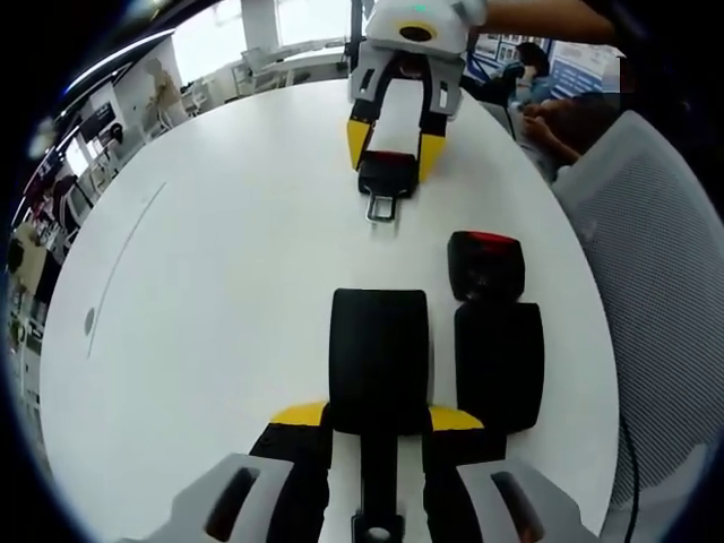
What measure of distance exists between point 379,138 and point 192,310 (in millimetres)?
277

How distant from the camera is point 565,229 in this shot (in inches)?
7.68

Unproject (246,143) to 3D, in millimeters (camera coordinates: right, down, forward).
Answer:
(-186, -216, 275)

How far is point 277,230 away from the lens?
0.620 feet

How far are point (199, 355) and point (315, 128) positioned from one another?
31.2 cm

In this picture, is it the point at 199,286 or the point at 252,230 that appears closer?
the point at 199,286

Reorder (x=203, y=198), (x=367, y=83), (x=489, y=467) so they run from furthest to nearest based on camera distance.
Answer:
(x=203, y=198) > (x=367, y=83) > (x=489, y=467)

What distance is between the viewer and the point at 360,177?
190mm

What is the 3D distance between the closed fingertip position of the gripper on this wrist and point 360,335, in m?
0.036

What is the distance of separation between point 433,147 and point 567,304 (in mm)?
184

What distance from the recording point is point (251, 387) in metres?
0.132

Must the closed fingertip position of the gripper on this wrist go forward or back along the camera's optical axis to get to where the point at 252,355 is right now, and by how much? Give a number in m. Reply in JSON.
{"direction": "forward", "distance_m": 0.026}

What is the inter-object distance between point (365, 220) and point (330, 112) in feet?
0.862

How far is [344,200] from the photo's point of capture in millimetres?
203

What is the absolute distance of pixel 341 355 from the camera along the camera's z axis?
0.370ft

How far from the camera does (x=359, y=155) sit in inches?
7.83

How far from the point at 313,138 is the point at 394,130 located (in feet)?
0.350

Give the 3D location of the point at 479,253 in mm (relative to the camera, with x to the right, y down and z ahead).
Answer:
(70, -21, 142)

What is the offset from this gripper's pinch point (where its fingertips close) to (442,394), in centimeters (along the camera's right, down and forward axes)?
(4.1, 0.7, 1.6)

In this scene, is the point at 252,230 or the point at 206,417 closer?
the point at 206,417

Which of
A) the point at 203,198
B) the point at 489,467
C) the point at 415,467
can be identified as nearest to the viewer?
the point at 489,467

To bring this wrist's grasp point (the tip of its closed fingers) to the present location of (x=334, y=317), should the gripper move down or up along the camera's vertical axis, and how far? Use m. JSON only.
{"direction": "up", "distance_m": 0.043}

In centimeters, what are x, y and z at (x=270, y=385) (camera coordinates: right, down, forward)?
(-6.3, 6.2, 13.3)

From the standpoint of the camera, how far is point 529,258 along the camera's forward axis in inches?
6.93

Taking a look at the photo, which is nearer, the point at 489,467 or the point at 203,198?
the point at 489,467

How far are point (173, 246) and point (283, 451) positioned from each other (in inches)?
9.44

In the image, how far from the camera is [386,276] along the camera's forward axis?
0.168 meters
